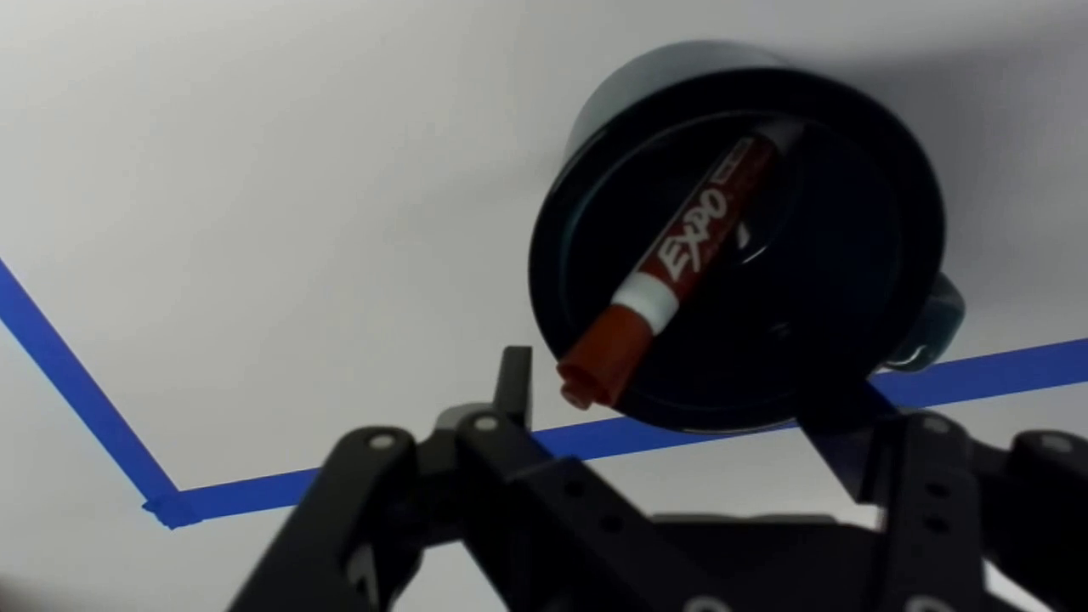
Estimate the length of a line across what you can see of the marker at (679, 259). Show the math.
Actual span ≈ 1.6 cm
Opposite edges: (653, 241), (702, 275)
Apparent span = √((702 − 653)² + (275 − 241)²) = 60 px
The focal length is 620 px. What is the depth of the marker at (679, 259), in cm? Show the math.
Depth = focal length × actual span / apparent span = 620 × 1.6 / 60 = 16.5 cm
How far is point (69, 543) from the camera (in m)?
0.386
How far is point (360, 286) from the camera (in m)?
0.278
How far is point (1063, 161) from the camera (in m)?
0.230
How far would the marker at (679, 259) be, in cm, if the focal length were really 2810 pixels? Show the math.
Depth = focal length × actual span / apparent span = 2810 × 1.6 / 60 = 74.9 cm
